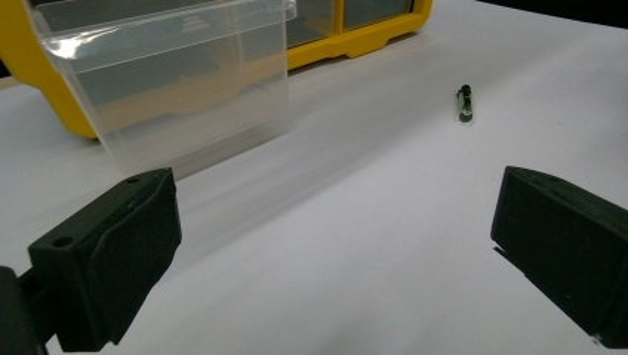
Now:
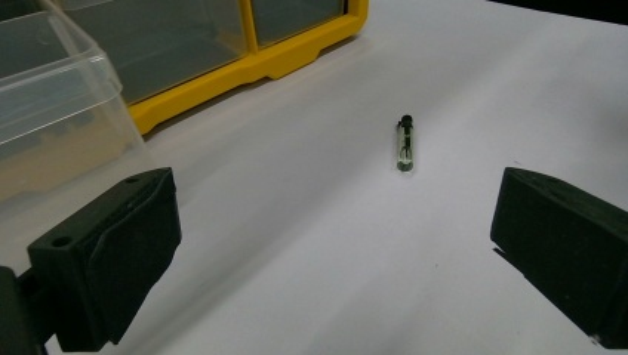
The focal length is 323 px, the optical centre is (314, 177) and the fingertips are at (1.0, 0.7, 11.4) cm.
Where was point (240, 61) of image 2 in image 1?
[327, 39]
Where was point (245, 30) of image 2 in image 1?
[335, 15]
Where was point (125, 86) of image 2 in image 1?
[245, 45]
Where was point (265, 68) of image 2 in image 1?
[346, 47]
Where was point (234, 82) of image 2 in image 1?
[322, 54]
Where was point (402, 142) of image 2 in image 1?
[462, 101]
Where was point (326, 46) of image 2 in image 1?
[393, 37]
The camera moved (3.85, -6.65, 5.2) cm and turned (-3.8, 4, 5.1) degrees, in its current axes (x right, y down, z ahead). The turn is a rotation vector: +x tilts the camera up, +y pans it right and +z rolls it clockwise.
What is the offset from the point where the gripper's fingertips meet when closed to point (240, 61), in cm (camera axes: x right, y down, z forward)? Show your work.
In image 1: (327, 39)
Lens distortion: small
With the camera's turn undone = (327, 39) rotated by (3.8, -4, -5.1) degrees = (291, 13)
Disparity in x = 291 − 240 = 51 px
Pixels from centre = 291 − 314 = -23 px
Depth = (focal length × move right − pixels from centre × move ahead) / disparity = (323 × 3.85 − (-23) × 5.2) / 51 = (1243.55 − (-119.6)) / 51 = 1363.15 / 51 = 26.7 cm
Right of the camera = (x − centre x) × depth / focal length = (240 − 314) × 26.7 / 323 = -6.1 cm
Down from the camera = (y − centre y) × depth / focal length = (61 − 177) × 26.7 / 323 = -9.6 cm
Offset = (right, down, depth) − fingertips = (-6.1, -9.6, 26.7) − (1.0, 0.7, 11.4) = (-7.1, -10.3, 15.3) cm
Between the fingers? no
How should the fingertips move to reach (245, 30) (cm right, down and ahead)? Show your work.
In image 1: (335, 15)
Lens distortion: small
With the camera's turn undone = (335, 15) rotated by (3.8, -4, -5.1) degrees = (297, -13)
Disparity in x = 297 − 245 = 52 px
Pixels from centre = 297 − 314 = -17 px
Depth = (focal length × move right − pixels from centre × move ahead) / disparity = (323 × 3.85 − (-17) × 5.2) / 52 = (1243.55 − (-88.4)) / 52 = 1331.95 / 52 = 25.6 cm
Right of the camera ≈ -5.5 cm
Down from the camera ≈ -11.8 cm
Offset = (right, down, depth) − fingertips = (-5.5, -11.8, 25.6) − (1.0, 0.7, 11.4) = (-6.5, -12.5, 14.2) cm
Between the fingers? no
